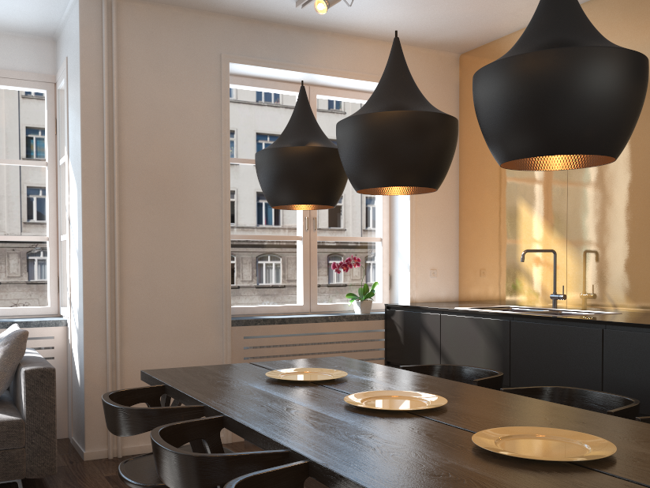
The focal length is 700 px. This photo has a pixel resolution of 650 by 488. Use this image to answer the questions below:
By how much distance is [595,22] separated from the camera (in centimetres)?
443

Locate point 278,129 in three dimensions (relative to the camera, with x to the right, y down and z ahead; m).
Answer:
(-3.51, -8.58, 53.32)

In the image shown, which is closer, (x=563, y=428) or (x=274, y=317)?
(x=563, y=428)

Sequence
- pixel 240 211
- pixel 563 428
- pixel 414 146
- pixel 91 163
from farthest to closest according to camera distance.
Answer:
pixel 240 211
pixel 91 163
pixel 414 146
pixel 563 428

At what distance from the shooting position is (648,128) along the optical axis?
408 centimetres

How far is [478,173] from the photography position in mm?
5314

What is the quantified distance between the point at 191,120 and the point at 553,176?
2382mm

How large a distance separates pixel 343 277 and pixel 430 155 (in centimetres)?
5095

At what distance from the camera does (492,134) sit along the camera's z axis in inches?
69.1

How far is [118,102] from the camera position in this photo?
4.26 metres

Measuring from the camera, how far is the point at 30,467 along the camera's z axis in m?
3.40

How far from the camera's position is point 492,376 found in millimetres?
3089

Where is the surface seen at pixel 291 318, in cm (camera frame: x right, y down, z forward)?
(-23, 51, 476)

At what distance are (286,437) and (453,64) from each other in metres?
4.21

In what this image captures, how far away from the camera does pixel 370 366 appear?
3.34 meters

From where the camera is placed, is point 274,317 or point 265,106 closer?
point 274,317

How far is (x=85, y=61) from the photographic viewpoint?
4.17 m

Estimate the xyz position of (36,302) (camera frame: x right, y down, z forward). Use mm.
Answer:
(-22470, 4504, 53348)

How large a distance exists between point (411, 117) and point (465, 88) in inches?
136

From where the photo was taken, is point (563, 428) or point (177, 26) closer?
point (563, 428)

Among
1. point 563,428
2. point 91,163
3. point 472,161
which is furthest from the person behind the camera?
point 472,161

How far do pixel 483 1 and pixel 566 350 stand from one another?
7.26ft

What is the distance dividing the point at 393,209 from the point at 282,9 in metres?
1.73
